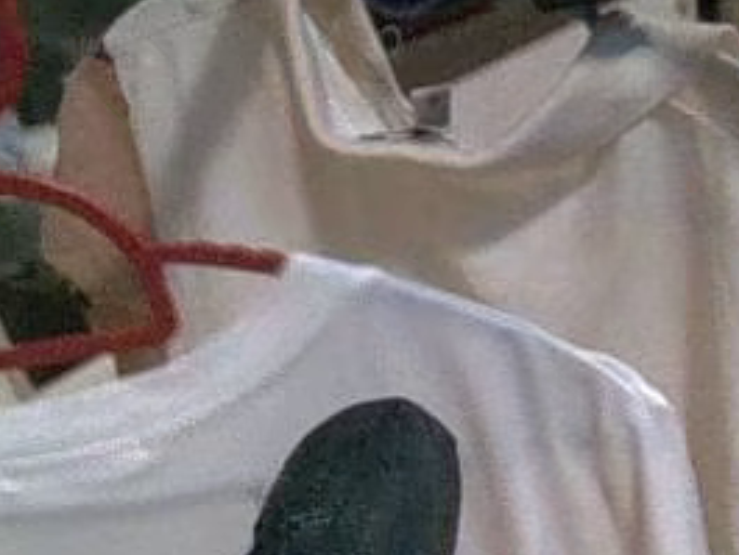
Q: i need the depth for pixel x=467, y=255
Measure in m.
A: 0.399 metres
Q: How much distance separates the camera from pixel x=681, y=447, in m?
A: 0.338 metres
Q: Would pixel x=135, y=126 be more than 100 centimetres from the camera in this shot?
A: no
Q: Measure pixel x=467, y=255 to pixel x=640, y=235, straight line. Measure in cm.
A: 6.1 centimetres
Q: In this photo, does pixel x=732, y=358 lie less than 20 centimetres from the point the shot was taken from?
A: no
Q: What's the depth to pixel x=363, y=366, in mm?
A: 328 millimetres
